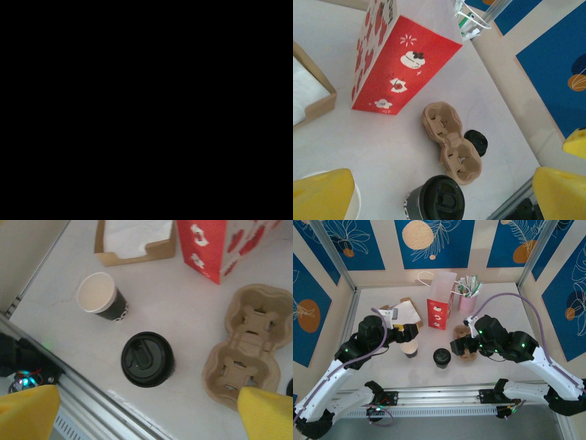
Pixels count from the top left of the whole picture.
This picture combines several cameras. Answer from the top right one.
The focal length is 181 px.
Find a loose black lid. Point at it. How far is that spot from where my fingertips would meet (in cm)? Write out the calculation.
Where the fingertips would meet: at (442, 176), depth ≈ 9.4 cm
Loose black lid: at (476, 141), depth ≈ 55.3 cm
Ahead = object depth − fingertip depth = 55.3 − 9.4 = 45.9 cm
Right of the fingertips ≈ 11.1 cm
Down from the fingertips ≈ 6.2 cm
Distance = √(ahead² + right² + down²) = √(45.9² + 11.1² + 6.2²) = 47.6 cm
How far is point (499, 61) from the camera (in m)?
0.84
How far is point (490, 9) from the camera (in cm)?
81.4
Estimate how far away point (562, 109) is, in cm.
67.5
